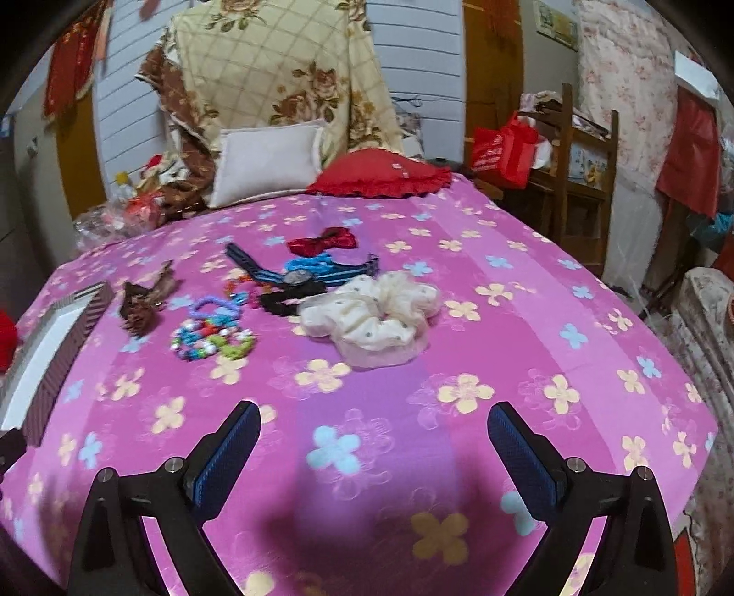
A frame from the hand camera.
> is the surface at (315, 468) behind the surface at (432, 107) depth-wise
nope
> Is the surface at (341, 554) nearer than 100 millimetres to the camera or not?
nope
> What's the distance from my viewpoint to the surface at (483, 474), in mm?
159 millimetres.
> Depth of the surface at (316, 448) from the viewer, in mm?
Approximately 181 millimetres.
> Work out how far the surface at (232, 148) is from the camera's viewpoint. [mm]
Its depth is about 840 millimetres.
> distance from camera to the surface at (244, 149), in mm?
I'd estimate 835 millimetres.
> Measure the straight-line distance from the surface at (316, 448) to the surface at (315, 468). [mm]
Roughly 16 millimetres.
